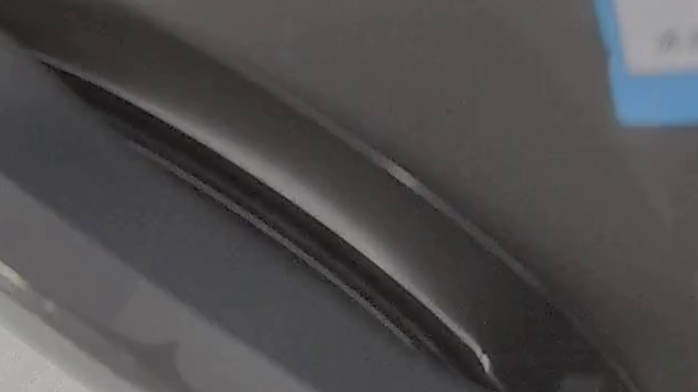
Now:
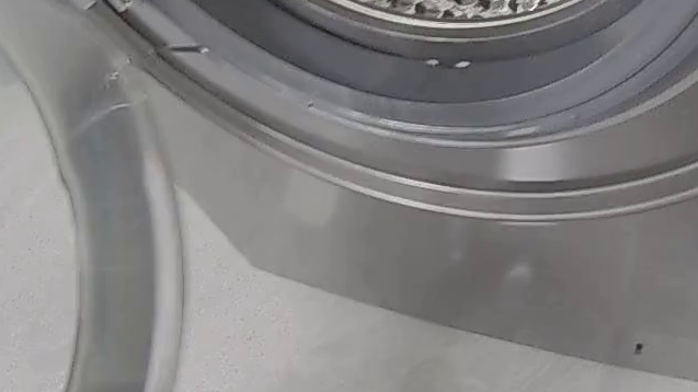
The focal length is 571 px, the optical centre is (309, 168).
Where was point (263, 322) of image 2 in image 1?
out of view
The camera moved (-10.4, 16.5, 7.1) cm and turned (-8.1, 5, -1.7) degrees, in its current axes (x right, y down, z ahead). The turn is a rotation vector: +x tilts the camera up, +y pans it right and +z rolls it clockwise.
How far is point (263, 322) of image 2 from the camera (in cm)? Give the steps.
In image 1: out of view, so can't triangulate
Depth ≈ 65.5 cm
